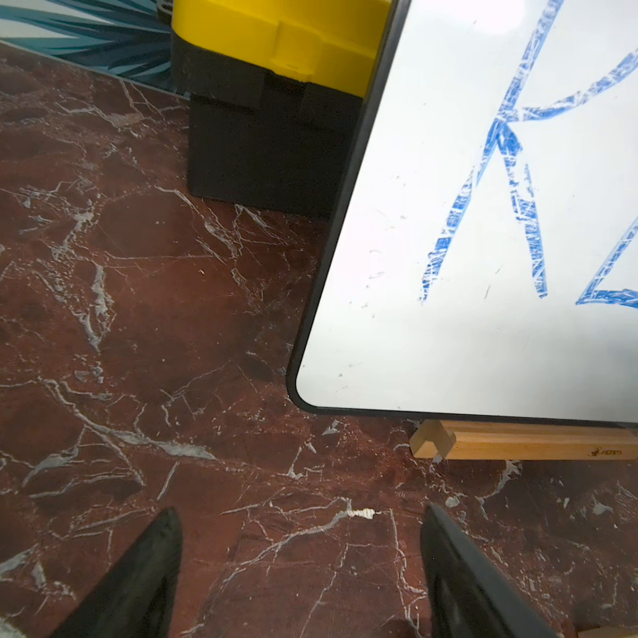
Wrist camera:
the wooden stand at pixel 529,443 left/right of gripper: Right
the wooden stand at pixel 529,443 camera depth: 0.25m
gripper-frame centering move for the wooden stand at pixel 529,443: Right by 0.16m, down by 0.10m
